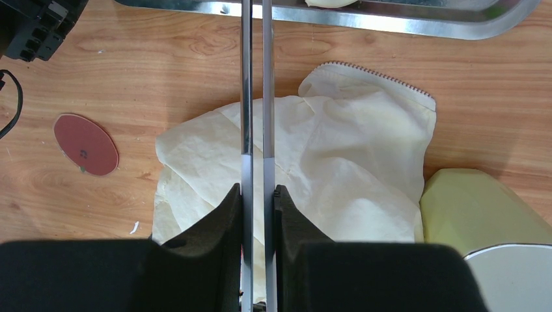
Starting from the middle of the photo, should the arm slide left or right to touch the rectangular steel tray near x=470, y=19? right
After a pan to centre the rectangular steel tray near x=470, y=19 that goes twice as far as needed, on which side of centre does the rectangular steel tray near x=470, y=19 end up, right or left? left
